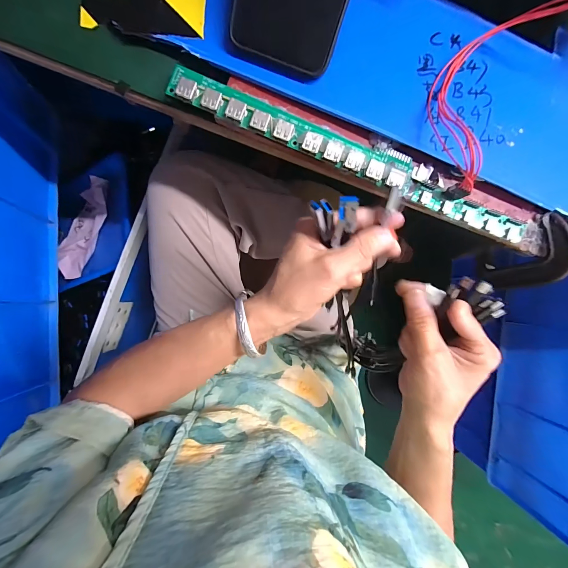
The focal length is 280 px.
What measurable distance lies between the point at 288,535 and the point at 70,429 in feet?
0.548

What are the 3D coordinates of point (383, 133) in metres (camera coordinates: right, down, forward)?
(0.079, -0.120, 0.227)

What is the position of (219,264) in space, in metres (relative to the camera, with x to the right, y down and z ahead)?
(-0.090, -0.027, 0.400)

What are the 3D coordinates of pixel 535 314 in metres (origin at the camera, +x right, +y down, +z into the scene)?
(0.426, 0.052, 0.481)

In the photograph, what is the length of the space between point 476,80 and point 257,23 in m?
0.179

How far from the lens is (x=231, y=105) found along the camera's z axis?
0.707 feet

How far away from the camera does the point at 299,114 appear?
230mm

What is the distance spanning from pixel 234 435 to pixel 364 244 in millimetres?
193

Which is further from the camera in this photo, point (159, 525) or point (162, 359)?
point (162, 359)

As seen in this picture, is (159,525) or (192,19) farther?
(192,19)

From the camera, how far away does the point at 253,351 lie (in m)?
0.224

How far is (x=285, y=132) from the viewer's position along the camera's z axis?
219 millimetres

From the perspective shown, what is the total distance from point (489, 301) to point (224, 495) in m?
0.226

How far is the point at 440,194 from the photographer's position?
23.5 cm

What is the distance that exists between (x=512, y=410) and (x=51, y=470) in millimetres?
656

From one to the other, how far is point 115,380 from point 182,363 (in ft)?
0.186

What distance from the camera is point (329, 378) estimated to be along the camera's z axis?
1.392 feet

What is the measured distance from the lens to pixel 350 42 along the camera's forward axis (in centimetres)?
22.8

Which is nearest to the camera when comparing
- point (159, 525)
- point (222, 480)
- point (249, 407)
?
point (159, 525)

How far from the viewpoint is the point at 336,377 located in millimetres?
427

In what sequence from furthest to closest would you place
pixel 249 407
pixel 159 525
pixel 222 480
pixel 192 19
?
pixel 249 407, pixel 192 19, pixel 222 480, pixel 159 525

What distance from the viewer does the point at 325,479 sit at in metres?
0.236

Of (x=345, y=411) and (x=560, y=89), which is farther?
(x=345, y=411)
